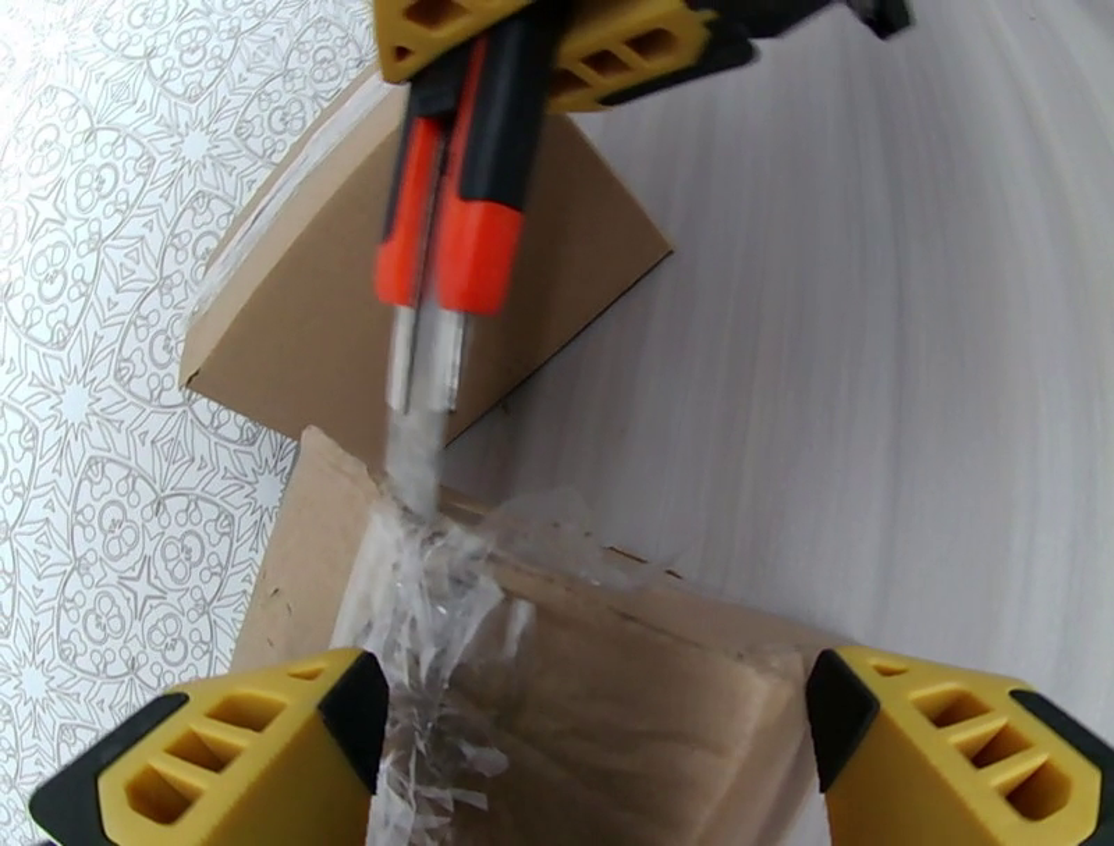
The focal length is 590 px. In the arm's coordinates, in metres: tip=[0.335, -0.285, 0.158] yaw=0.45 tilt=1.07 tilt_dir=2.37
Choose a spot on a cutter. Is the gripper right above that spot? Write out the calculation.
Cutter: pixel (468, 210)
Where the gripper would land: (798, 678)
Offset right in the image ≈ -0.001 m
Offset up in the image ≈ 0.074 m
Image right, in the arm's axes = (cos(yaw), sin(yaw)) = (cos(0.45), sin(0.45)) = (0.900, 0.435)
Image up, in the arm's axes = (-sin(yaw), cos(yaw)) = (-0.435, 0.900)
Move = offset right × image right + offset up × image up = -0.001 × (0.900, 0.435) + 0.074 × (-0.435, 0.900) = (-0.033, 0.066) m
Target = tip + move = (0.335, -0.285) + (-0.033, 0.066) = (0.302, -0.219) m
Distance to move = √((-0.033)² + 0.066²) = 0.074 m
Lined up (within 0.02 m)? 0.074 ≥ 0.02, so no
